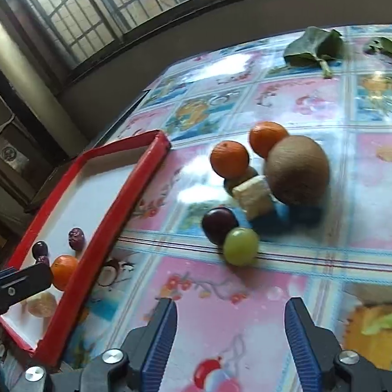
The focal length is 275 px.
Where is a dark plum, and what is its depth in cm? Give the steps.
Location: (219, 225)
Edge pixels: (207, 237), (230, 209)
Size in pixels = sqrt((230 - 207)^2 + (237 - 209)^2) = 36 px
Real size ≈ 2.6 cm
Distance from the camera = focal length * real size / size in pixels = 275 * 2.6 / 36 = 19.9 cm
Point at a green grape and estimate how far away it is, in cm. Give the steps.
Location: (240, 246)
Edge pixels: (235, 266), (246, 229)
Size in pixels = sqrt((246 - 235)^2 + (266 - 229)^2) = 39 px
Real size ≈ 2.6 cm
Distance from the camera = focal length * real size / size in pixels = 275 * 2.6 / 39 = 18.3 cm
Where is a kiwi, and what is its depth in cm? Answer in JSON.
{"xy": [298, 175], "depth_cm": 17.7}
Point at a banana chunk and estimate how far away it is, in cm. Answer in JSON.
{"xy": [255, 196], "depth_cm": 19.6}
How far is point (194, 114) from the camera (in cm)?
38.0
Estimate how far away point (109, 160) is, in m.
0.384
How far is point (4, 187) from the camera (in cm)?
119.5
